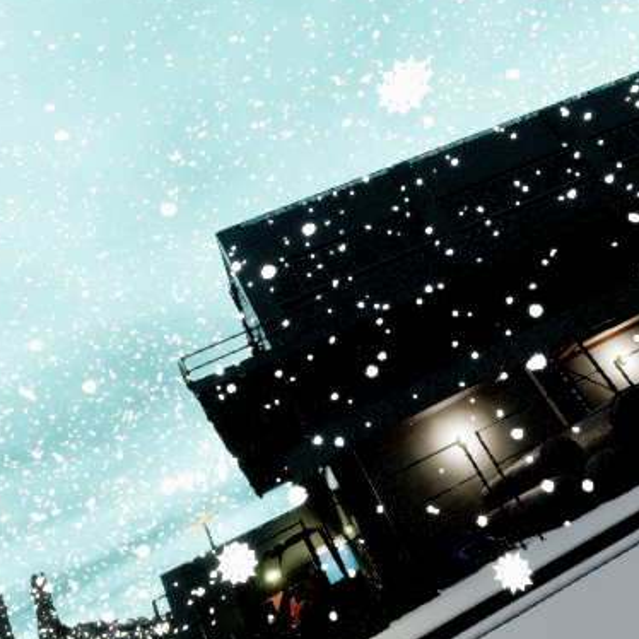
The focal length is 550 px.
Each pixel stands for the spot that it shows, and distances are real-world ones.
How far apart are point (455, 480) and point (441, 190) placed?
12372 mm

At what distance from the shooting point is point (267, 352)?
16.7 meters

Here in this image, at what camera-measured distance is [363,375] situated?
19811 millimetres

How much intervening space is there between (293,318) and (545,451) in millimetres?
10820

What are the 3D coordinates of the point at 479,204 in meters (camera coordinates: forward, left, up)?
(23.51, -6.88, 4.94)

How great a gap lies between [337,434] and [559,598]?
11993mm

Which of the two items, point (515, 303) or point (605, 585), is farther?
point (515, 303)

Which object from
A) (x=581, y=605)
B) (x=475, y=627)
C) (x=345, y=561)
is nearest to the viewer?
(x=581, y=605)

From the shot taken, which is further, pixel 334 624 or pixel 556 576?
pixel 334 624

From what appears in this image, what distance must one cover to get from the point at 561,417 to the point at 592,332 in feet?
10.3

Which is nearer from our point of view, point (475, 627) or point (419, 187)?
point (475, 627)

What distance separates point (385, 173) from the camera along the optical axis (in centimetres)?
2419

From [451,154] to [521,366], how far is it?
10697 millimetres

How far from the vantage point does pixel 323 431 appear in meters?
17.6

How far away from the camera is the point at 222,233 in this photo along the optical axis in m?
22.5

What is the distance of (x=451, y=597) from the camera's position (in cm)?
826

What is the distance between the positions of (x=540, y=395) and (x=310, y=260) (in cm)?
1016

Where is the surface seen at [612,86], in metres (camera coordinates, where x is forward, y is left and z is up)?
(26.58, -14.25, 11.30)

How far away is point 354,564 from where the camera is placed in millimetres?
22426

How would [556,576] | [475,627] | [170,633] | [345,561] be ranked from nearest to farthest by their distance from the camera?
1. [475,627]
2. [556,576]
3. [345,561]
4. [170,633]

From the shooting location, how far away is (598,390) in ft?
63.7

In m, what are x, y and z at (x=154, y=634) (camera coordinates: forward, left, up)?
(75.41, 22.87, -43.87)

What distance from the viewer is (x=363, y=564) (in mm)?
23981
